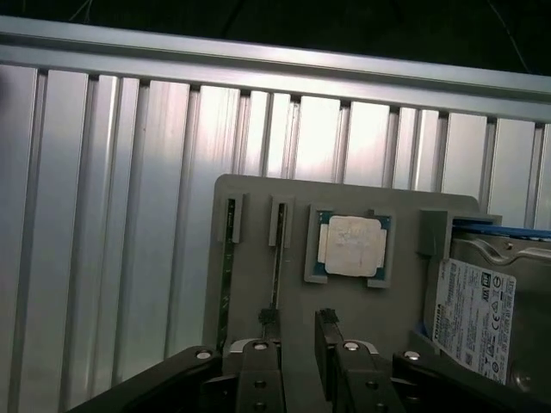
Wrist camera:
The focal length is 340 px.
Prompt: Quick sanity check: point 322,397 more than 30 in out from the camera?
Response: No.

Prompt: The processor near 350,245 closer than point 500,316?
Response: No.

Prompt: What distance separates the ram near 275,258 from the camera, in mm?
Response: Around 248 mm.

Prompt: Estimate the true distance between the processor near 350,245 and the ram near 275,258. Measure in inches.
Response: Around 2.2 in.

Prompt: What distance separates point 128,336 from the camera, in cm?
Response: Around 26.3 cm.

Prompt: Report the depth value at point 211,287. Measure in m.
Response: Around 0.261 m.

